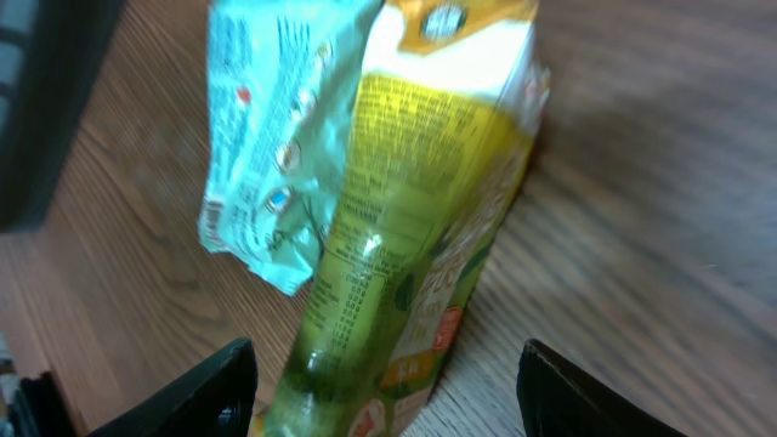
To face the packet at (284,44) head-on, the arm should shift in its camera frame up.
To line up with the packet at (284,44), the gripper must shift left.
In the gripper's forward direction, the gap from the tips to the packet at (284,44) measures 93 millimetres.
